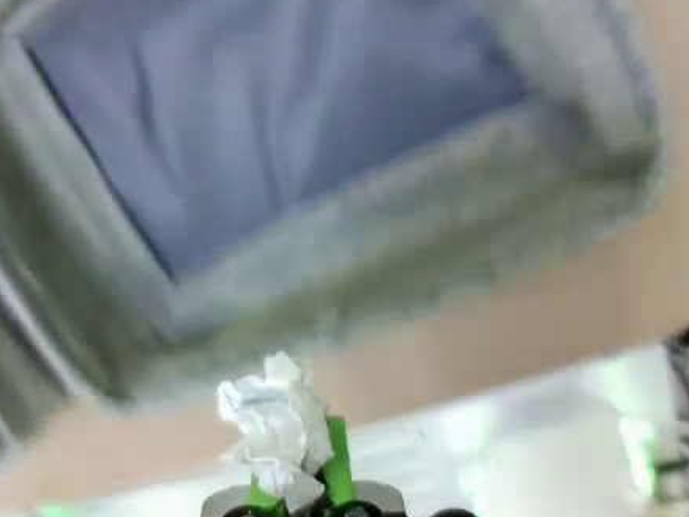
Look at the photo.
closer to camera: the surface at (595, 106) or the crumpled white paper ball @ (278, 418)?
Closer: the crumpled white paper ball @ (278, 418)

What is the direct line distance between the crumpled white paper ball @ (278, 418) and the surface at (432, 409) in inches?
8.9 inches or so.

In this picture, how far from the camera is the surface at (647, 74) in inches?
Its depth is about 6.5 inches.

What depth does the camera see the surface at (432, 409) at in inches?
13.1 inches from the camera.

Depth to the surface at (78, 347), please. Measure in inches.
The camera is 10.6 inches from the surface at (78, 347).

